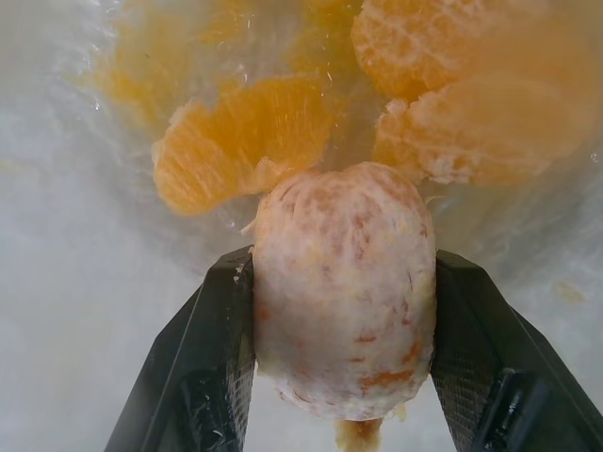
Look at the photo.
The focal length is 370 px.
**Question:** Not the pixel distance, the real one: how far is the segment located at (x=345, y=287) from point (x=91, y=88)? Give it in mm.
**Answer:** 91 millimeters

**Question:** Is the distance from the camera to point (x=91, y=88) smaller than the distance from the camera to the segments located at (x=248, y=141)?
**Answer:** no

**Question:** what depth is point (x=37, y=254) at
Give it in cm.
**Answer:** 12.6 centimeters

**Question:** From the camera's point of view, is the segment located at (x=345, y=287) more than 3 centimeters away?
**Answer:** yes

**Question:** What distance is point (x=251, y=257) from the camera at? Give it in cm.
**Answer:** 8.4 centimeters

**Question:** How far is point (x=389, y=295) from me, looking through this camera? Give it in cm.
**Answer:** 7.0 centimeters

